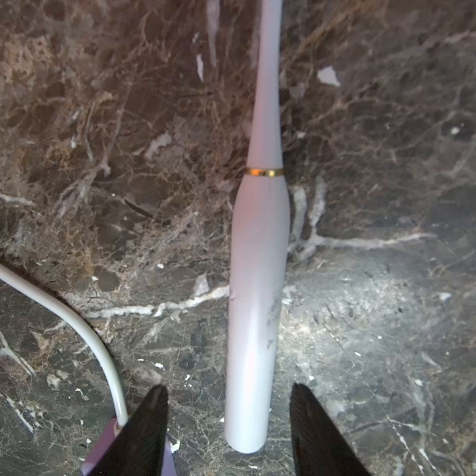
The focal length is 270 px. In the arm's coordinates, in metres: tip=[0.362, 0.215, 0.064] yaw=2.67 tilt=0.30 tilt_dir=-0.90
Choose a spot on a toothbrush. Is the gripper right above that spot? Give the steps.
Toothbrush: pixel (262, 205)
Spot straight below the gripper: (243, 349)
Error right in the picture ~ 0.005 m
Error up in the picture ~ 0.059 m
Picture right, in the arm's axes = (cos(yaw), sin(yaw)) = (cos(2.67), sin(2.67)) = (-0.891, 0.454)
Picture up, in the arm's axes = (-sin(yaw), cos(yaw)) = (-0.454, -0.891)
Move = error right * picture right + error up * picture up = 0.005 * (-0.891, 0.454) + 0.059 * (-0.454, -0.891) = (-0.031, -0.050) m
New position = tip + move = (0.362, 0.215) + (-0.031, -0.050) = (0.331, 0.165) m
Distance to move = sqrt((-0.031)**2 + (-0.050)**2) = 0.059 m
Lined up (within 0.02 m)? 0.059 >= 0.02, so no
